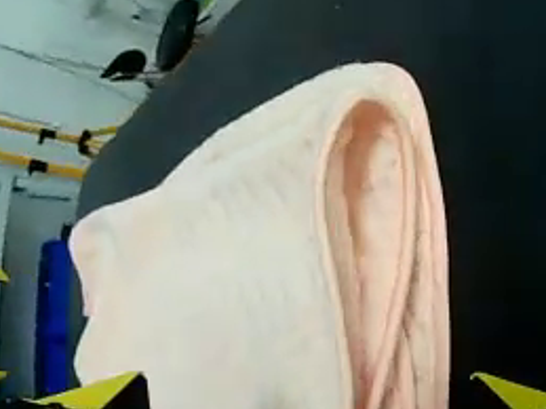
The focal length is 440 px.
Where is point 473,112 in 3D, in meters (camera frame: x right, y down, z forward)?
(0.069, -0.033, 0.142)

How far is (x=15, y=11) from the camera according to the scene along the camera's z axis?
2142 millimetres

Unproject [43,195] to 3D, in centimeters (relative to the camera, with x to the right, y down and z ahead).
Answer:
(-120.5, -6.4, 210.8)

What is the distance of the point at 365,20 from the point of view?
0.653 ft

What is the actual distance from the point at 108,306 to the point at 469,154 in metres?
0.294

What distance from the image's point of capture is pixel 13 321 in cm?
197.0

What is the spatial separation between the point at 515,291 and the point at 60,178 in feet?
7.430

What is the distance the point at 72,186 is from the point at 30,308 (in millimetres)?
676

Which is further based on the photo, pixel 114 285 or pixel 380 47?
pixel 114 285

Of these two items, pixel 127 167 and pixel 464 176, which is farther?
pixel 127 167

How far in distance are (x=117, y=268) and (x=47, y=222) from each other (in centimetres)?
210.5

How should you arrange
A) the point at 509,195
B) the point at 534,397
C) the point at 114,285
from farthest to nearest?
the point at 114,285, the point at 509,195, the point at 534,397

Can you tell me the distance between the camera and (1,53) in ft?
6.825

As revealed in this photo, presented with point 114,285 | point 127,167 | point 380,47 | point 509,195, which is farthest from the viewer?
point 127,167

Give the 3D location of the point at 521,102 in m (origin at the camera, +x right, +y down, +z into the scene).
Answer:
(0.080, -0.035, 0.126)

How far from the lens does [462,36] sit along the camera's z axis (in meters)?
0.150

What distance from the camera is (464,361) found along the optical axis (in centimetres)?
12.8

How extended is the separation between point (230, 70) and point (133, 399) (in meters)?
0.259

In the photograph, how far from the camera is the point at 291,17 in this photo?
0.256 m

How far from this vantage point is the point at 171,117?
403mm

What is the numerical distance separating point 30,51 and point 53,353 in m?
1.646

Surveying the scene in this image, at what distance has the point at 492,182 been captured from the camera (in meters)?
0.132

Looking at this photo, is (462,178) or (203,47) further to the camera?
(203,47)
